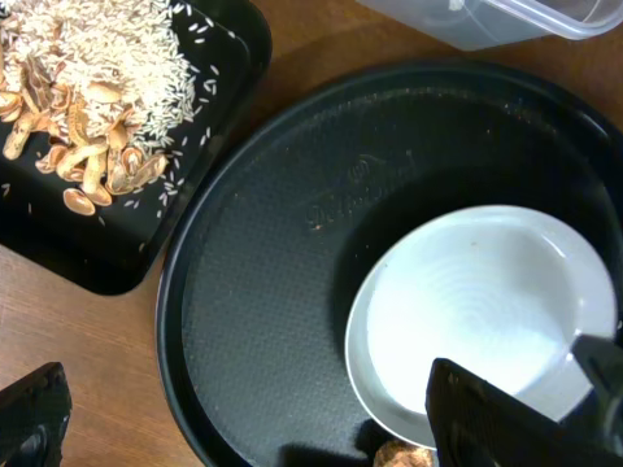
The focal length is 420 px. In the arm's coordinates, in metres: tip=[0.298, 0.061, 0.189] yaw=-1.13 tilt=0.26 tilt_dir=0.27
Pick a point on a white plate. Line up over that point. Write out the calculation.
White plate: at (482, 293)
Going straight down, the gripper lands at: (237, 225)
Offset right in the image ≈ 0.179 m
Offset up in the image ≈ -0.051 m
Image right, in the arm's axes = (cos(yaw), sin(yaw)) = (cos(-1.13), sin(-1.13)) = (0.427, -0.904)
Image up, in the arm's axes = (-sin(yaw), cos(yaw)) = (0.904, 0.427)
Move = offset right * image right + offset up * image up = 0.179 * (0.427, -0.904) + (-0.051) * (0.904, 0.427) = (0.030, -0.184) m
Target = tip + move = (0.298, 0.061) + (0.030, -0.184) = (0.328, -0.123) m
Distance to move = sqrt(0.030^2 + (-0.184)^2) = 0.186 m
Already lined up (within 0.02 m)? 0.186 >= 0.02, so no
